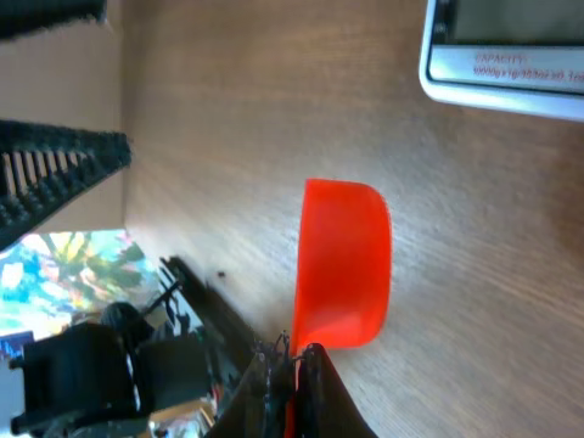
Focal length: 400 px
The scoop at x=341, y=263 appears at a camera distance of 10.4 cm.
The point at x=130, y=257 appears at a camera distance of 236.2 cm.
Out of the point at x=13, y=229 and the point at x=132, y=52, closest to the camera is the point at x=13, y=229.
Of the point at x=299, y=80 and the point at x=59, y=263, the one farther from the camera is the point at x=59, y=263.
distance from the scoop at x=341, y=263 to the point at x=479, y=26 is roughly 11.0 cm
The estimated depth of the point at x=479, y=26 from the camera is 14.5 cm.
From the point at x=0, y=327 to the point at x=130, y=257 it is 72.4 cm.
